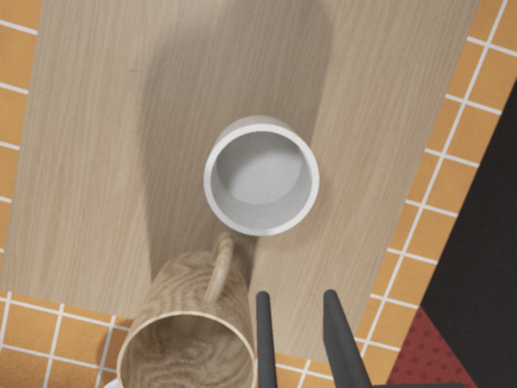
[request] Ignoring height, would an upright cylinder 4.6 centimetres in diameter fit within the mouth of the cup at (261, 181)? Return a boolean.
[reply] true
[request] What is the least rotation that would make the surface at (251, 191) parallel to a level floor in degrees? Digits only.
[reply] 0
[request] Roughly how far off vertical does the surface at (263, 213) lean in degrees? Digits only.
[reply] 2
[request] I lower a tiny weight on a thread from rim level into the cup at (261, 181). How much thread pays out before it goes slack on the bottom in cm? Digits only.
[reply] 5.7
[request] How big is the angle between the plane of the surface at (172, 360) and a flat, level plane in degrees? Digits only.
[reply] 87
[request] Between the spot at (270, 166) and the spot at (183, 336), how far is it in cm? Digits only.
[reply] 16.9
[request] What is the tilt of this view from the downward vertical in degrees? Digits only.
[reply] 16
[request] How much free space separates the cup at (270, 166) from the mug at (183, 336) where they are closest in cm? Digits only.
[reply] 0.6
